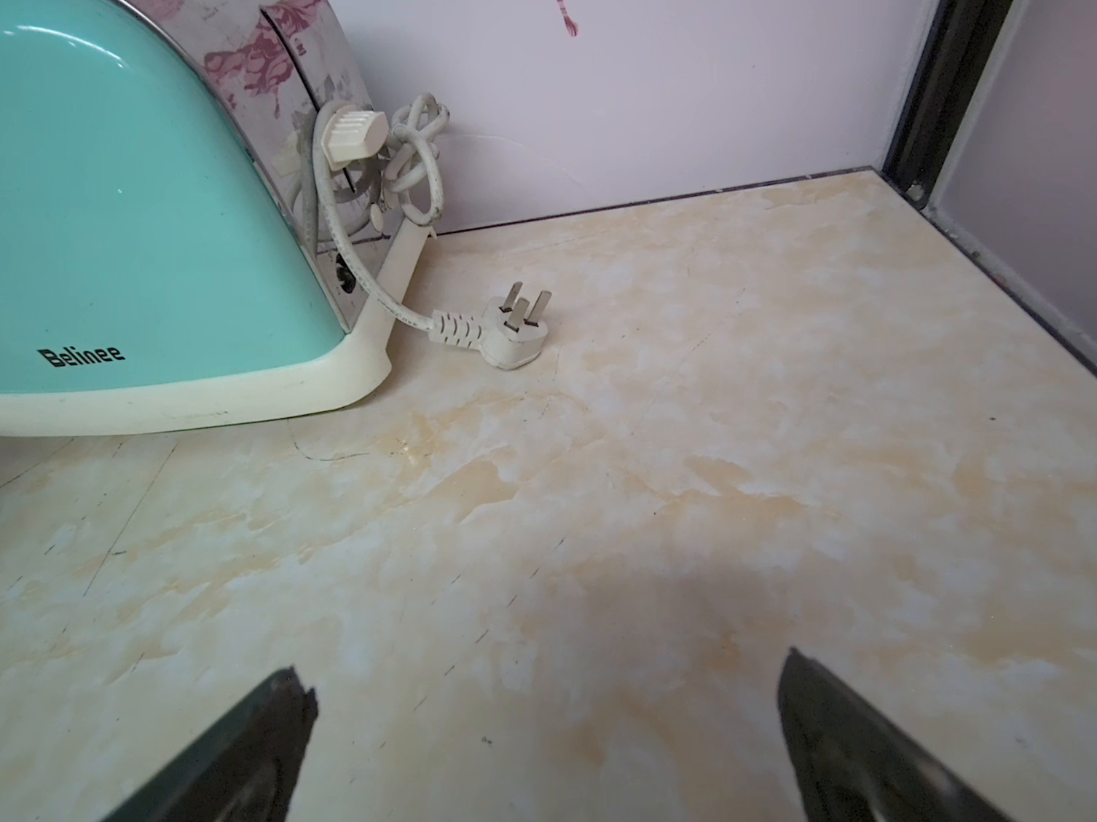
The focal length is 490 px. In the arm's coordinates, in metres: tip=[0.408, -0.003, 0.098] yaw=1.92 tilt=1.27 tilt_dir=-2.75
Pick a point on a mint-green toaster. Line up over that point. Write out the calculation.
Mint-green toaster: pixel (87, 219)
Going straight down, the gripper lands at: (583, 795)
Gap right in the picture ≈ -0.188 m
Gap up in the picture ≈ 0.163 m
Picture right, in the arm's axes = (cos(yaw), sin(yaw)) = (cos(1.92), sin(1.92)) = (-0.342, 0.940)
Picture up, in the arm's axes = (-sin(yaw), cos(yaw)) = (-0.940, -0.342)
Move = gap right · picture right + gap up · picture up = -0.188 · (-0.342, 0.940) + 0.163 · (-0.940, -0.342) = (-0.089, -0.232) m
New position = tip + move = (0.408, -0.003) + (-0.089, -0.232) = (0.319, -0.235) m
Distance to move = √((-0.089)² + (-0.232)²) = 0.248 m
Lined up before moving (within 0.02 m)? 0.248 ≥ 0.02, so no
